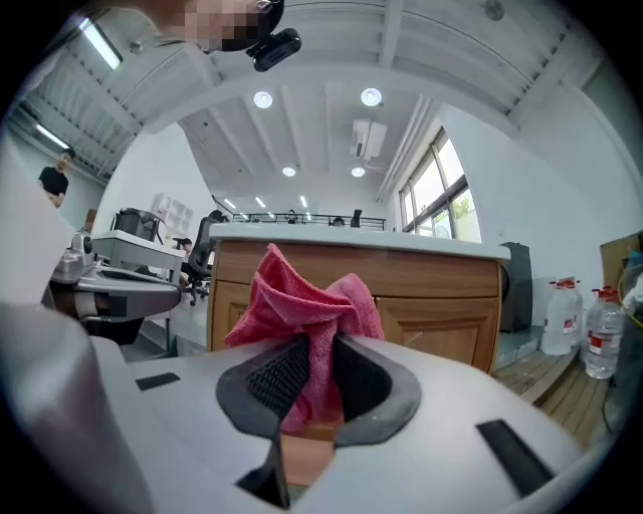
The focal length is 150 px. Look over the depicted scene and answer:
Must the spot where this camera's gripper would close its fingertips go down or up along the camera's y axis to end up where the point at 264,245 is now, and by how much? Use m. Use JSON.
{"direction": "up", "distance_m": 0.074}

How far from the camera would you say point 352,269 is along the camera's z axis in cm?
22.5

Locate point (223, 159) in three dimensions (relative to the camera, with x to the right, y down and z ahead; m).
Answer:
(-4.416, -4.417, 5.315)

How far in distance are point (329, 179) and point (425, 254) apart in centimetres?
712.5

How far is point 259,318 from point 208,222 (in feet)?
6.077

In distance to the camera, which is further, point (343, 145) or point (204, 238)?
point (343, 145)

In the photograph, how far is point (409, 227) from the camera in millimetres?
4660

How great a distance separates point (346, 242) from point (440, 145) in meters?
4.953

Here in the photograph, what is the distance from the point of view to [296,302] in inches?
3.67

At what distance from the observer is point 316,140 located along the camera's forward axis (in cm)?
480.0

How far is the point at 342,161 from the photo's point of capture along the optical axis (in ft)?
18.456

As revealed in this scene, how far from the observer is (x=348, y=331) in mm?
100

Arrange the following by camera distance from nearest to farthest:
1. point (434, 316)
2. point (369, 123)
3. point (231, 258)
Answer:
point (434, 316) → point (231, 258) → point (369, 123)

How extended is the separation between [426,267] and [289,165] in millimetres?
7645

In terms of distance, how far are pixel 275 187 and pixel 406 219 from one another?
577.8 centimetres

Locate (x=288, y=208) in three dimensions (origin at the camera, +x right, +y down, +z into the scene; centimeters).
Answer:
(-153.5, -225.5, 655.3)

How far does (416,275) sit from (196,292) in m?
2.162

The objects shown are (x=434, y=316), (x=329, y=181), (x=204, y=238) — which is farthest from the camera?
(x=329, y=181)

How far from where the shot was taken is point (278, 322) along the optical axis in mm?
101

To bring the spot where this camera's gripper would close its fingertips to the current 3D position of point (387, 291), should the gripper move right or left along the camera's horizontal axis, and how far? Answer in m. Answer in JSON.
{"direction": "right", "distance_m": 0.104}

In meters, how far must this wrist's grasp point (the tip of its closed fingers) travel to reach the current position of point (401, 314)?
0.166

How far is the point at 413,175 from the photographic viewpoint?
171.82 inches

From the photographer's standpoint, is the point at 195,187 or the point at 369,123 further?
the point at 369,123

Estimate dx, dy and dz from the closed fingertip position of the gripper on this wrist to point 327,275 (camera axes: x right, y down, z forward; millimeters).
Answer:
(13, -27, 121)

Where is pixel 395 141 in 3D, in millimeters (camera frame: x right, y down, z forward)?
(2378, -3859, 3967)

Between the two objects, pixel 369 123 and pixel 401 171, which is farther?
pixel 401 171

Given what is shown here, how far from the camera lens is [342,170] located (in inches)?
242.39
